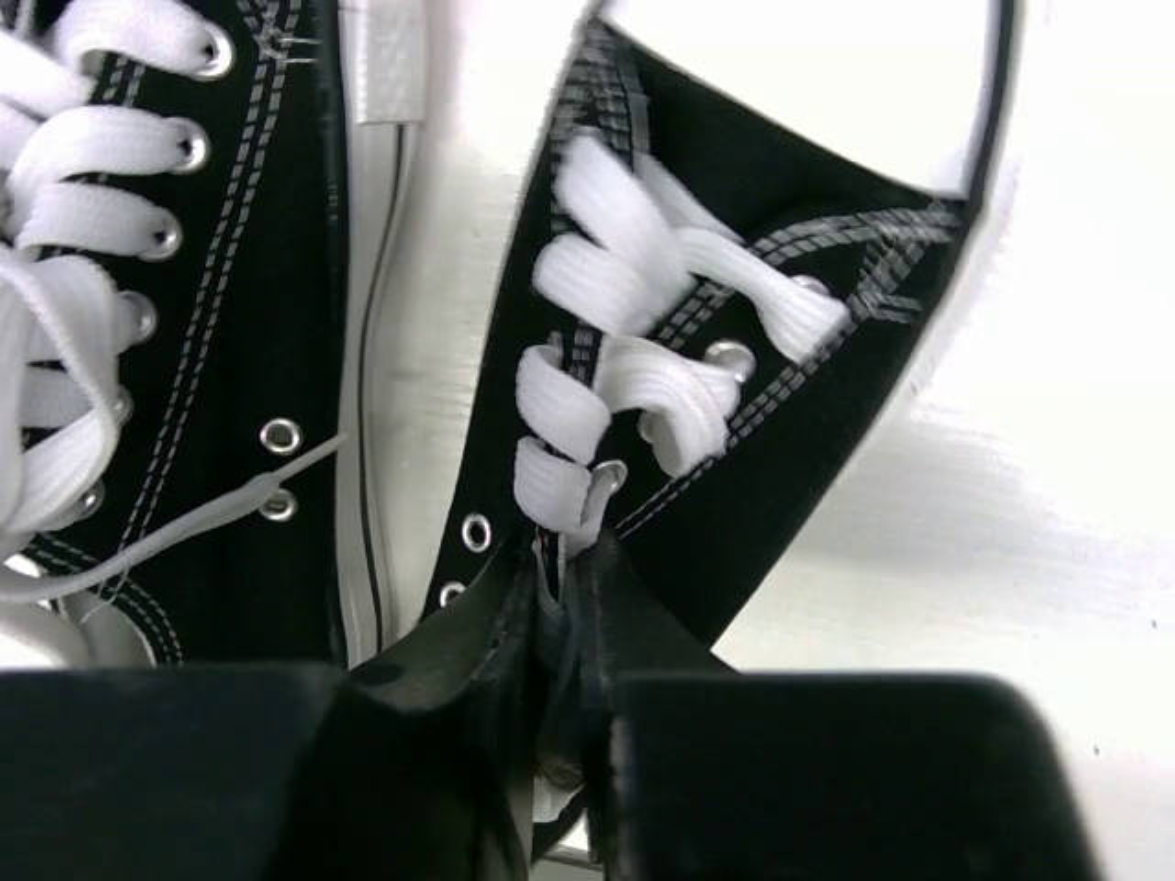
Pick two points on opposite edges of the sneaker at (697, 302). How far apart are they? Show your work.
Physical size: about 8.3 cm
Edges: (506, 259), (913, 352)
Size in the image = sqrt((913 - 506)^2 + (352 - 259)^2) = 417 px
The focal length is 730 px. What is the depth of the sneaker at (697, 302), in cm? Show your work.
Distance from the camera = focal length * physical size / size in the image = 730 * 8.3 / 417 = 14.5 cm
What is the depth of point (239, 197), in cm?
13.4
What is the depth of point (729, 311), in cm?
13.6
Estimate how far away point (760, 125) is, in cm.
13.3
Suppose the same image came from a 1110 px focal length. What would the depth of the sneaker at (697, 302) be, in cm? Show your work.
Distance from the camera = focal length * physical size / size in the image = 1110 * 8.3 / 417 = 22.1 cm
